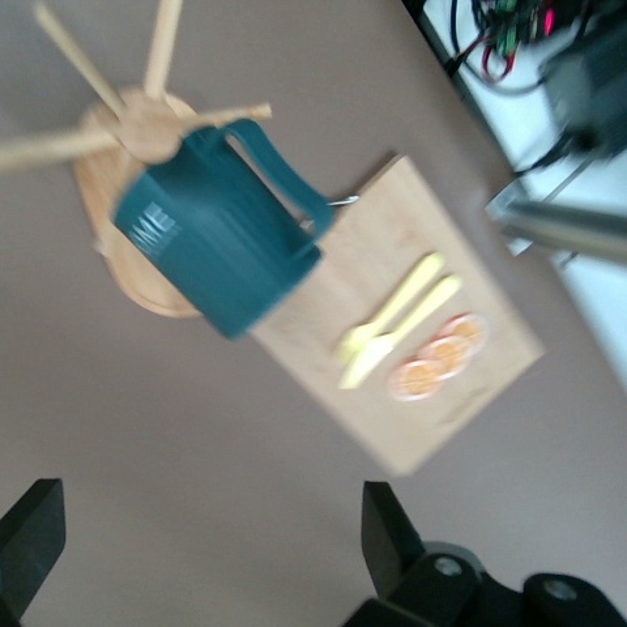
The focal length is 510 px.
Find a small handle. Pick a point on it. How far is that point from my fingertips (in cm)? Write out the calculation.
Where the fingertips would meet: pixel (212, 510), depth: about 16.4 cm
Small handle: pixel (244, 131), depth: about 24.7 cm
Ahead = object depth - fingertip depth = 24.7 - 16.4 = 8.3 cm
Right of the fingertips: about 1.1 cm
Down from the fingertips: about -15.4 cm
Distance = sqrt(ahead^2 + right^2 + down^2) = sqrt(8.3^2 + 1.1^2 + (-15.4)^2) = 17.5 cm
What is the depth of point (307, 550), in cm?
68.5
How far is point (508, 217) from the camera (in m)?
0.557
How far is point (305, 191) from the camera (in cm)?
25.7
